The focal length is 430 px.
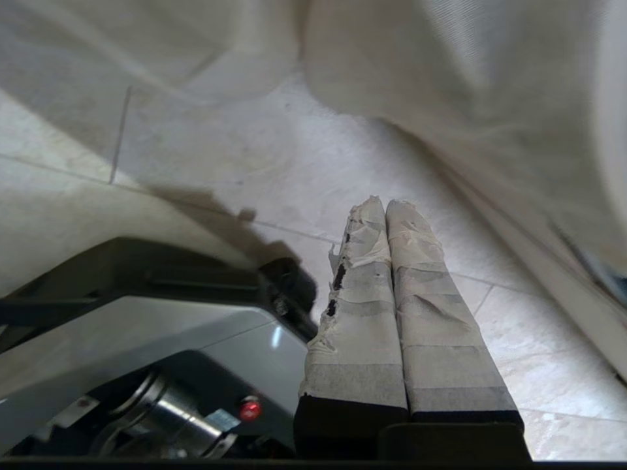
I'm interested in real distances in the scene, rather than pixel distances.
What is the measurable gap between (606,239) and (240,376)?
1.395ft

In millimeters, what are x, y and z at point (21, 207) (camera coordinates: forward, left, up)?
(633, 412, 39)

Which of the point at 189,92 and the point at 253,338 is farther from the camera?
the point at 189,92

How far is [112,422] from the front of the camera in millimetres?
573

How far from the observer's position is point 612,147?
17.0cm

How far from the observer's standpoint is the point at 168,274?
19.47 inches

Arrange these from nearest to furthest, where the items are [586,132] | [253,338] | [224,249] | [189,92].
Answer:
1. [586,132]
2. [253,338]
3. [189,92]
4. [224,249]

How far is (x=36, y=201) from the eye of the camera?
0.631 meters

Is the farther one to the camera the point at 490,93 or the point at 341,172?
the point at 341,172

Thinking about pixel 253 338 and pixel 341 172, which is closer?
pixel 253 338

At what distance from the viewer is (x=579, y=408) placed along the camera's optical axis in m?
1.160

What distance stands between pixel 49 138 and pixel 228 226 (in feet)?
0.863

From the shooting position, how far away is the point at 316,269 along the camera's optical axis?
0.753 meters

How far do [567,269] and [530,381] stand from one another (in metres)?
0.720

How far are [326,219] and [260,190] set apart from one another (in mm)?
121

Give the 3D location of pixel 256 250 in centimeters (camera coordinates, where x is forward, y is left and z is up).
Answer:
(71.9, 9.3, -2.7)

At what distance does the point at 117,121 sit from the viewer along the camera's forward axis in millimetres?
595

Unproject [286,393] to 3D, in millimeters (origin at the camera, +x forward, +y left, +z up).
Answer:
(542, 33, -203)

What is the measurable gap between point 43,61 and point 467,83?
1.844 feet

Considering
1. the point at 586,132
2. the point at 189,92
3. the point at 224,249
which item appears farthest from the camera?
the point at 224,249

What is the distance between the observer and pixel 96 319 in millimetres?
471

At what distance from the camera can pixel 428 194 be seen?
0.713m

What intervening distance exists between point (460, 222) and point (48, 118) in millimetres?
651
